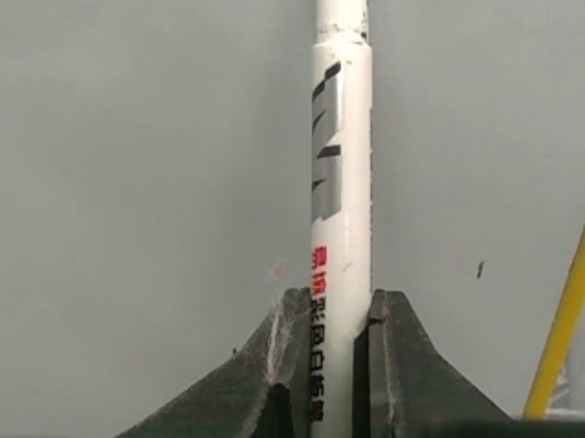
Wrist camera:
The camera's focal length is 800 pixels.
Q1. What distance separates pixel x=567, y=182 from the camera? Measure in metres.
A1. about 0.167 metres

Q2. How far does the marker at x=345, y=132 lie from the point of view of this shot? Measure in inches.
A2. about 5.2 inches

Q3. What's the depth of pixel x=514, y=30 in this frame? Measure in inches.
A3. about 5.7 inches

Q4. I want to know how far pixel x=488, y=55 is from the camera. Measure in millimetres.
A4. about 149 millimetres

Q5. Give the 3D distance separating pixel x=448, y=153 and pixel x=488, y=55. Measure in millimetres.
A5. about 25 millimetres

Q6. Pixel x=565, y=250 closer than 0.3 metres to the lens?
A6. yes

